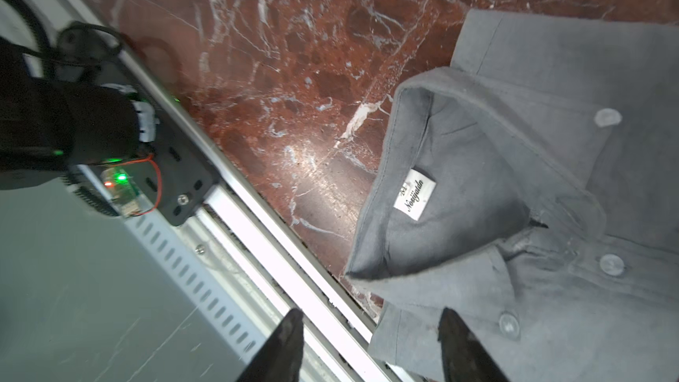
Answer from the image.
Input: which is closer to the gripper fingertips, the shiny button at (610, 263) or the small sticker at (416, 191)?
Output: the small sticker
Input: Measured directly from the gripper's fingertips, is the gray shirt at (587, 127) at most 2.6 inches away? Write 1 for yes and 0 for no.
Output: 0
